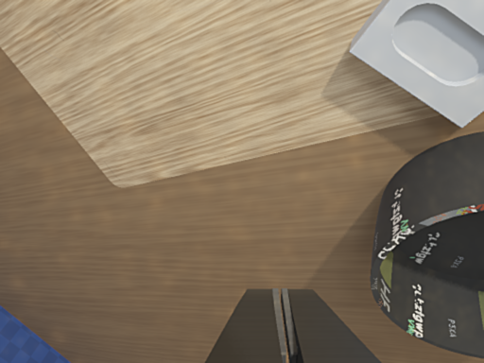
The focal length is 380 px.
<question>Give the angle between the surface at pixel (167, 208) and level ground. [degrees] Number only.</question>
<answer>0</answer>
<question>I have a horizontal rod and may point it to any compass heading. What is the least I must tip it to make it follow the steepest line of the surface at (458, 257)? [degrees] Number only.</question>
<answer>0</answer>
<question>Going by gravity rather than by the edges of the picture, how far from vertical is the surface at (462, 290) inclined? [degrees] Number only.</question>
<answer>5</answer>
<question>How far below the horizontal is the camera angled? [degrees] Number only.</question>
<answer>45</answer>
